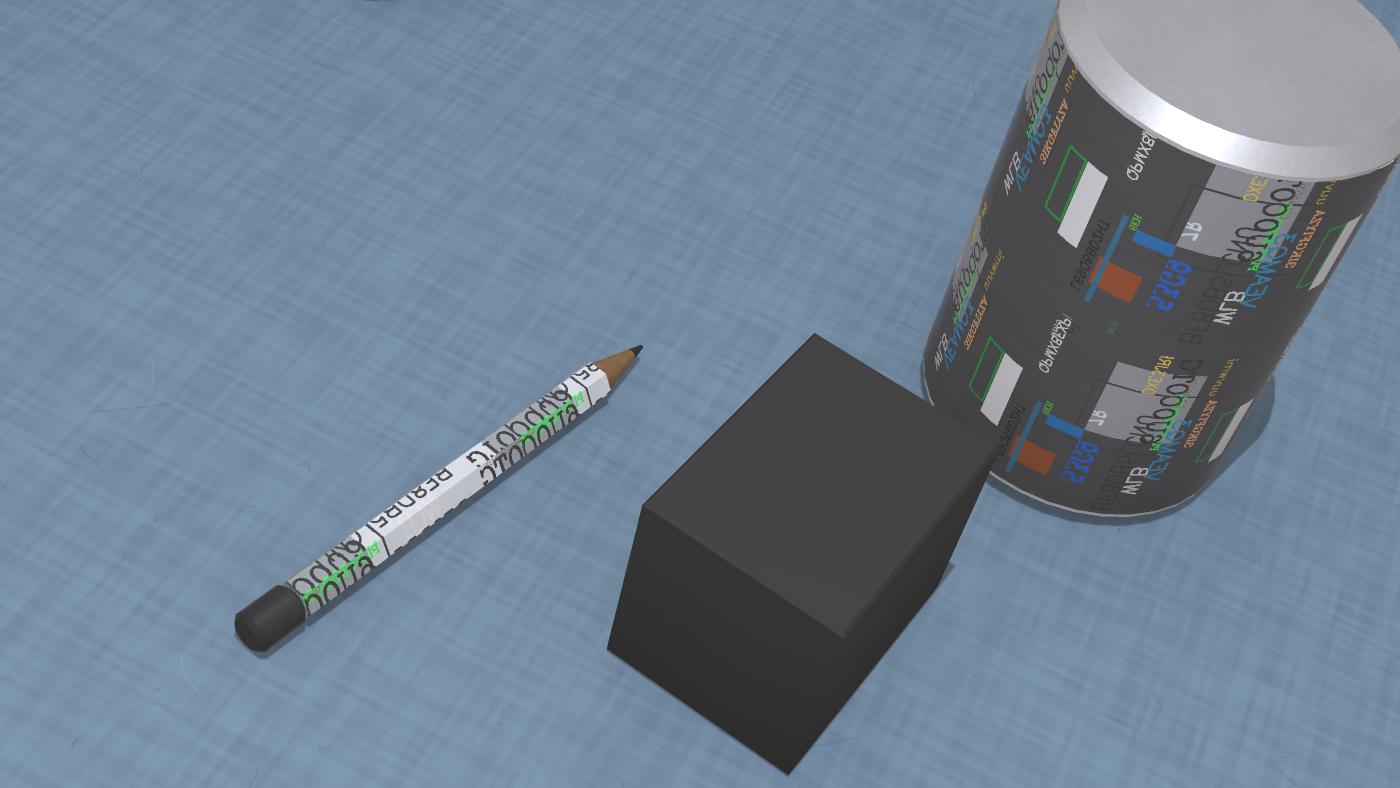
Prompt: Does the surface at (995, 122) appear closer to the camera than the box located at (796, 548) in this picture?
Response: no

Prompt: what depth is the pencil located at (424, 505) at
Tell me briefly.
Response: Close to 38.4 cm.

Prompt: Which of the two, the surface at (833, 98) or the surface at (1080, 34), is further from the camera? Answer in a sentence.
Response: The surface at (833, 98), it's more distant.

